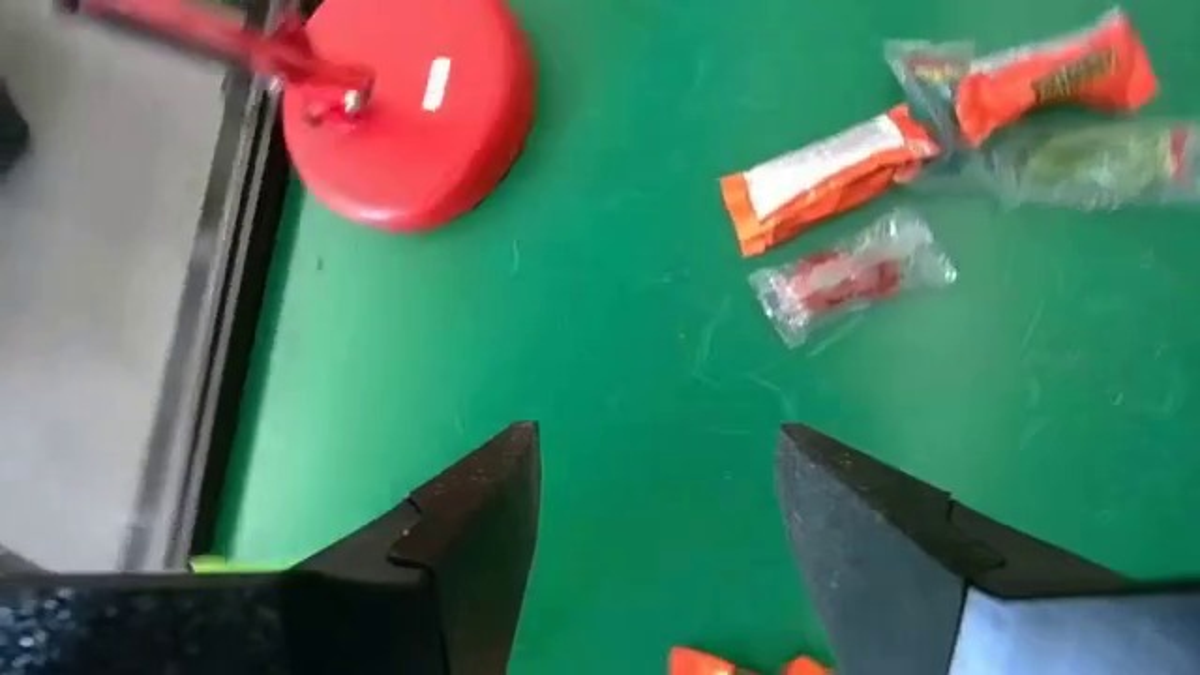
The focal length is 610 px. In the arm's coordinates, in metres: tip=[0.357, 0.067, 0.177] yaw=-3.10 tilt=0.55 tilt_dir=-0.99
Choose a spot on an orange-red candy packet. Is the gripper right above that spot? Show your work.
Orange-red candy packet: at (807, 186)
Spot straight below the gripper: (747, 426)
Gap right in the picture ≈ 0.030 m
Gap up in the picture ≈ 0.105 m
Picture right, in the arm's axes = (cos(yaw), sin(yaw)) = (cos(-3.10), sin(-3.10)) = (-0.999, -0.042)
Picture up, in the arm's axes = (-sin(yaw), cos(yaw)) = (0.042, -0.999)
Move = gap right · picture right + gap up · picture up = 0.030 · (-0.999, -0.042) + 0.105 · (0.042, -0.999) = (-0.026, -0.106) m
Goal = tip + move = (0.357, 0.067) + (-0.026, -0.106) = (0.331, -0.039) m
Length of the move = √((-0.026)² + (-0.106)²) = 0.109 m
Lined up (within 0.02 m)? 0.109 ≥ 0.02, so no
